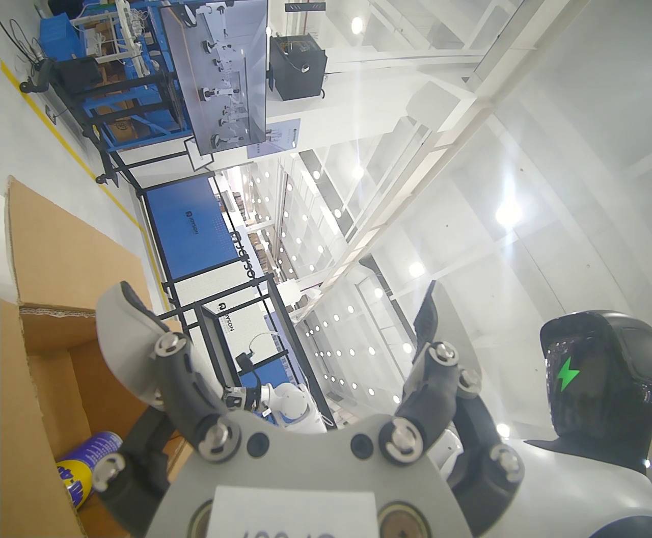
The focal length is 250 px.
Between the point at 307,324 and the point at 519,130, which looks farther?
the point at 307,324

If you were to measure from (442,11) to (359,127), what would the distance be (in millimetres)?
2330

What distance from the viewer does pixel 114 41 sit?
211.1 centimetres

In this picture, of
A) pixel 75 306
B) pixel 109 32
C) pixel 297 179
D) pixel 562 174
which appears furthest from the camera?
pixel 297 179

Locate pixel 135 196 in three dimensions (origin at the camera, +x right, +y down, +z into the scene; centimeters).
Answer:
(-243.9, -106.8, 328.0)

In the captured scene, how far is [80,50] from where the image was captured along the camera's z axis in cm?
206.2

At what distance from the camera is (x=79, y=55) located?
204.6 centimetres

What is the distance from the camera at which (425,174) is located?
4.819 m

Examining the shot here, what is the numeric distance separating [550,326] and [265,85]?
2855 millimetres

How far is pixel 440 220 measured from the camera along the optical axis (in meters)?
4.900

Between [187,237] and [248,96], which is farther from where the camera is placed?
[187,237]

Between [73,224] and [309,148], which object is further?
[309,148]

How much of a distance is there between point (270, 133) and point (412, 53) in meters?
2.337

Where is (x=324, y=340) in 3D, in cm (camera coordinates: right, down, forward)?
(36.4, 186.0, 675.2)

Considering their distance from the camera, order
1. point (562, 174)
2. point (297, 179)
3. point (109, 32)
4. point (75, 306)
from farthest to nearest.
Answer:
1. point (297, 179)
2. point (562, 174)
3. point (109, 32)
4. point (75, 306)

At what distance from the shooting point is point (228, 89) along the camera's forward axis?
7.176ft

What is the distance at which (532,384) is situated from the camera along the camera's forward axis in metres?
4.032

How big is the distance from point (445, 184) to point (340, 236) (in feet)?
8.147

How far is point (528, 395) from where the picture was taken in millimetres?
4083

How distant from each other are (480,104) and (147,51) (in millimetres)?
4913

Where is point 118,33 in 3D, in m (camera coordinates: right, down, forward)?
(-1.949, -2.422, 2.168)

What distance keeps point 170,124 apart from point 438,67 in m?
3.889

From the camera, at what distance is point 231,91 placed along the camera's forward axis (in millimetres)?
2218
